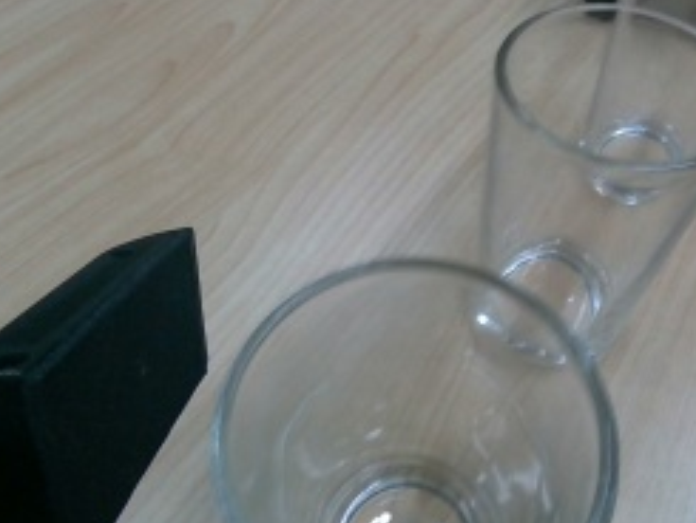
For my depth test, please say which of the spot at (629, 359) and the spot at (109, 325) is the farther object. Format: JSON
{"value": "spot at (629, 359)"}
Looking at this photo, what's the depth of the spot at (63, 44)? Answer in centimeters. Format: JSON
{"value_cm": 34.6}
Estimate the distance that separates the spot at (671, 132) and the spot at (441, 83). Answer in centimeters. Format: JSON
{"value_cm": 15.5}
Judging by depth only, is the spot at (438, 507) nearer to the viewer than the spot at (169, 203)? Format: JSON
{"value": true}
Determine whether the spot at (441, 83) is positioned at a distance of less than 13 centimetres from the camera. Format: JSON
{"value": false}
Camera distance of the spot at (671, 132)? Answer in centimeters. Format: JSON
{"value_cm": 17.1}
